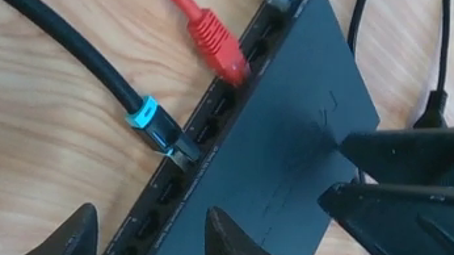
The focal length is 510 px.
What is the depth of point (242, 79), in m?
0.21
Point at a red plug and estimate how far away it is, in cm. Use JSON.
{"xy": [218, 46], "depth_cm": 19.9}
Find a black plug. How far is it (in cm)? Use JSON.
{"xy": [437, 116], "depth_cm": 36.1}
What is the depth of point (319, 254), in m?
0.31
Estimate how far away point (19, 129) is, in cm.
16.6
